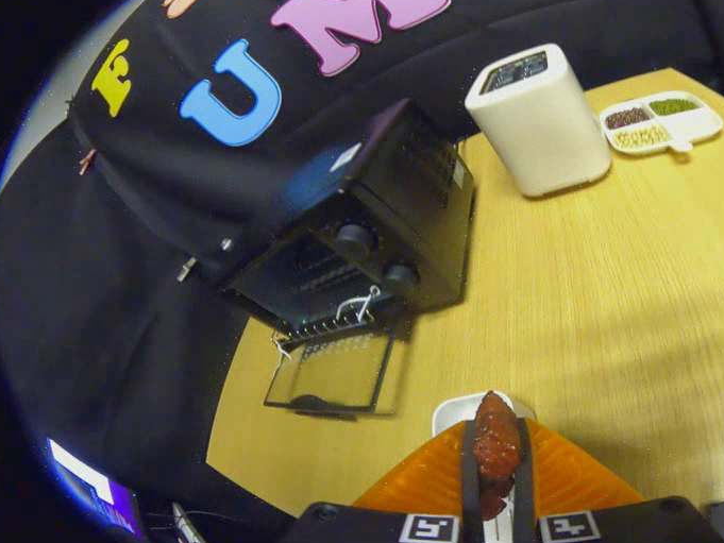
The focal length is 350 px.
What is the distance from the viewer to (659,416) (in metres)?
0.150

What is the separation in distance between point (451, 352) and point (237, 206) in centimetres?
96.3

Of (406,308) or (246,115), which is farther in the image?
(246,115)

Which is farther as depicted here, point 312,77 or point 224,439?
point 312,77

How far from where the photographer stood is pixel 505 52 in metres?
0.561

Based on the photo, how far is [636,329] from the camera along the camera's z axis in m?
0.202

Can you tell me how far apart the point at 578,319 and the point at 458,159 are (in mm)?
318

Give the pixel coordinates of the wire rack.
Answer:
[343, 319]

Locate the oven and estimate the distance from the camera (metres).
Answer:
[358,237], 0.309 metres

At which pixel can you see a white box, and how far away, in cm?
(539, 125), 28.8 cm

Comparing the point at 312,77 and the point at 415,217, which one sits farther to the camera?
the point at 312,77

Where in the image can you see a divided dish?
[661,122]

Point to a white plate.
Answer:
(454, 409)

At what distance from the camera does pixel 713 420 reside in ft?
0.377

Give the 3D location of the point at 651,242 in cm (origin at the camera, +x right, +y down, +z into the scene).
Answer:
(25.3, -3.4, 23.2)

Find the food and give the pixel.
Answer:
(497, 450)

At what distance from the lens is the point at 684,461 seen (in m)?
0.115

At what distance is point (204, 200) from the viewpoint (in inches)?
42.27

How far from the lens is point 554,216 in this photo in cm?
34.7

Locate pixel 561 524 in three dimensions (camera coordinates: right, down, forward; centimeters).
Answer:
(3.6, 6.6, 4.8)

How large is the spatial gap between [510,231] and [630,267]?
0.541 feet

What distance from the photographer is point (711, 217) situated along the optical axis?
0.626 ft

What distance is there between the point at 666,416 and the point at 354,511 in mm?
221
